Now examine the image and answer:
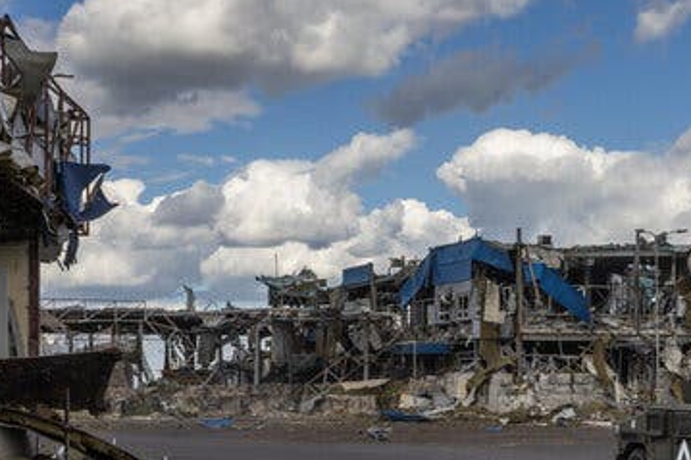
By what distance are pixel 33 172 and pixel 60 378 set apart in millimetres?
3119

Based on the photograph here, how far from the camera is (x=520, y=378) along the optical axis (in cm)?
5133

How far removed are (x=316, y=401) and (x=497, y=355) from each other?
899 centimetres

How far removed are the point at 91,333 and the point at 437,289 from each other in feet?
71.5

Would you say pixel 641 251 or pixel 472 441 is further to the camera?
pixel 641 251

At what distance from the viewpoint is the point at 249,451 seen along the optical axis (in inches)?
1363

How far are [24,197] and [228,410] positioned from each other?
41.0 m

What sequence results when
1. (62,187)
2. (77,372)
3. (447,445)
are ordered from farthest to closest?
(447,445), (62,187), (77,372)

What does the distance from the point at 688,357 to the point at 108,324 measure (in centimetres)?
3096

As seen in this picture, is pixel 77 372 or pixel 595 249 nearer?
pixel 77 372

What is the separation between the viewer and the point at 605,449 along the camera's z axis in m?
34.8

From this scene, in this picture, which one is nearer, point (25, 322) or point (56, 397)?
point (56, 397)

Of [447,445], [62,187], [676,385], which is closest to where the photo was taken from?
[62,187]

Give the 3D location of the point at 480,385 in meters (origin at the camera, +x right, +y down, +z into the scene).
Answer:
(5.52, 6.39, 51.86)

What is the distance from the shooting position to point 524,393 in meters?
50.7

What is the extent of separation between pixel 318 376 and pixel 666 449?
43339 mm

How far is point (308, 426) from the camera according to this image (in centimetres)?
4844

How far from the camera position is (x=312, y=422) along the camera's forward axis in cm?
5077

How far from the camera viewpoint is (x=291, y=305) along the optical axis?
7013 centimetres

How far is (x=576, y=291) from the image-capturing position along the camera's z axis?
52973 millimetres

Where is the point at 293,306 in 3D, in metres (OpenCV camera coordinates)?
(-2.71, 4.03, 66.92)

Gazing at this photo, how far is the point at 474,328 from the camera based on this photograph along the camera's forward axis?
52.8 m

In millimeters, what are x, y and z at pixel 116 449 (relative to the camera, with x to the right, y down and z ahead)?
(-2801, 2692, 15755)
